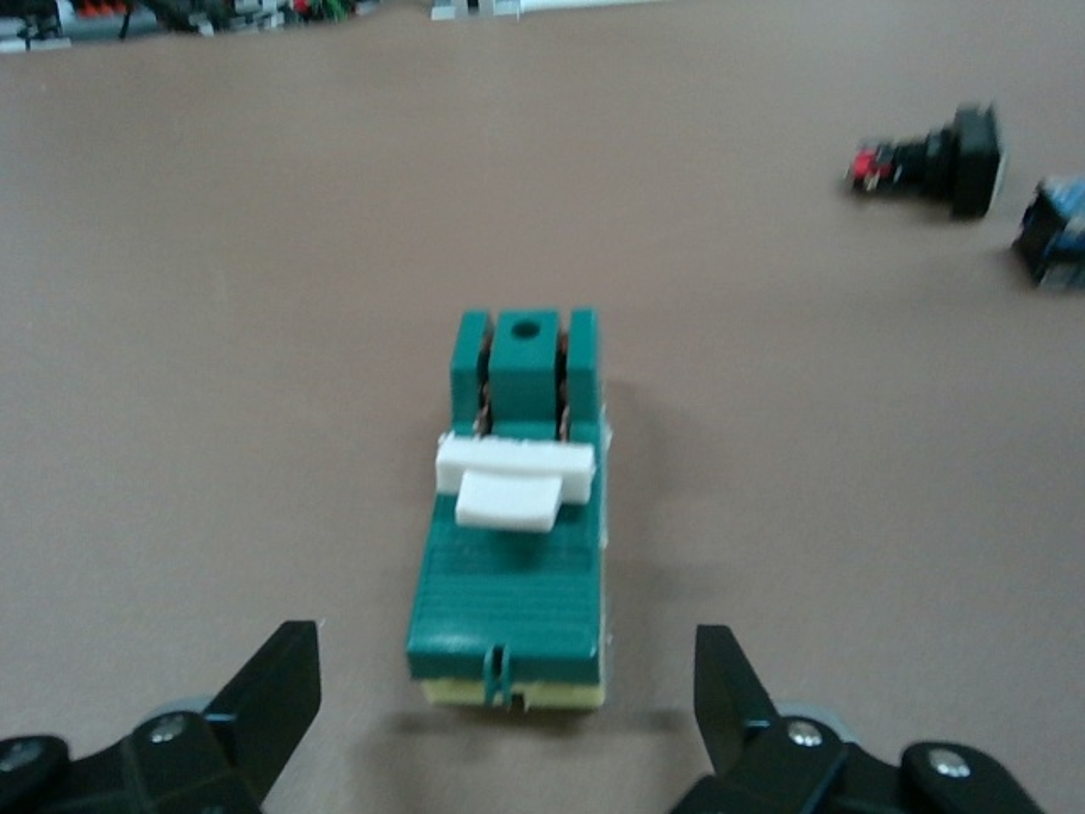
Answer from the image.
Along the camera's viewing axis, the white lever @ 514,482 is 6.1 inches out.
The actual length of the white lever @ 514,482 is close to 1.4 inches.
